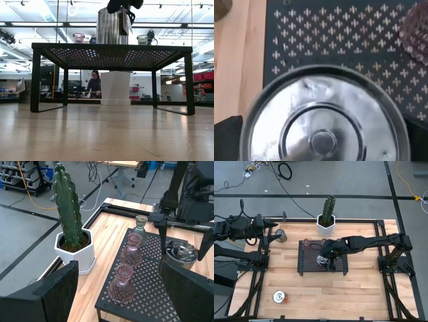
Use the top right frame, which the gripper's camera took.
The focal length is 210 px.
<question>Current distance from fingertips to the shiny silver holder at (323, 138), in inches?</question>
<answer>~0.5 inches</answer>
